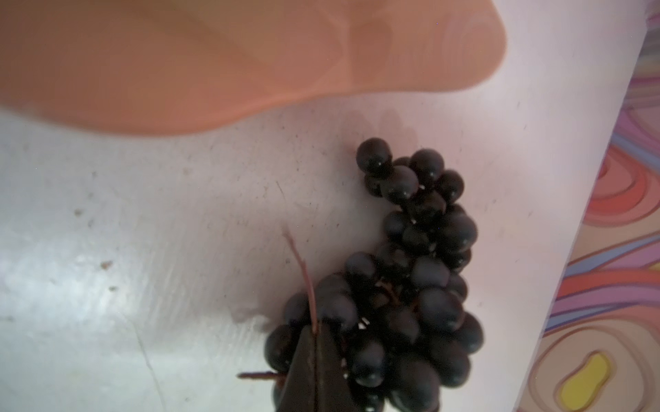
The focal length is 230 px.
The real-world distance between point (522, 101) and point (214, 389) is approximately 31.4 cm.
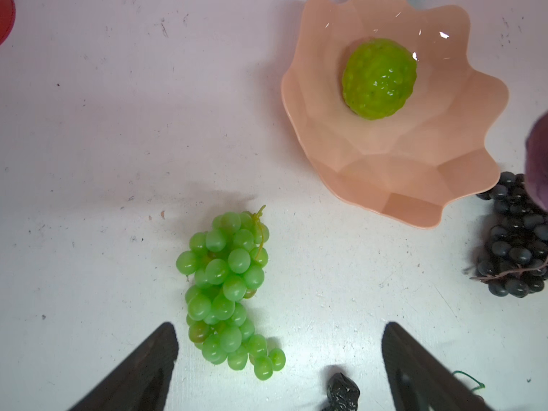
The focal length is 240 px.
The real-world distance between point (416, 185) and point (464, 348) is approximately 19.6 cm.
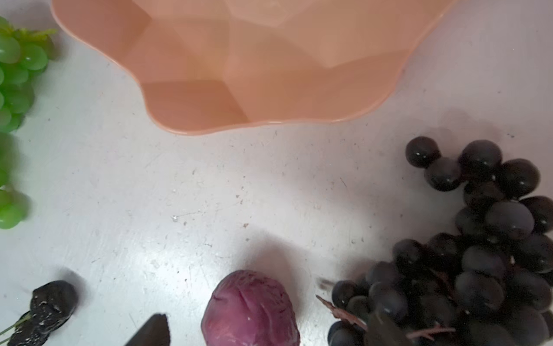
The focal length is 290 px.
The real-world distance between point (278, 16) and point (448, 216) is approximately 17.0 cm.
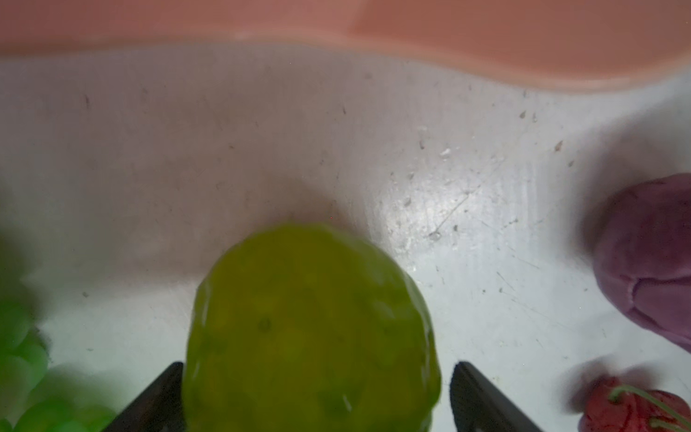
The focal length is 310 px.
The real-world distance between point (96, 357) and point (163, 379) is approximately 7.1 cm.
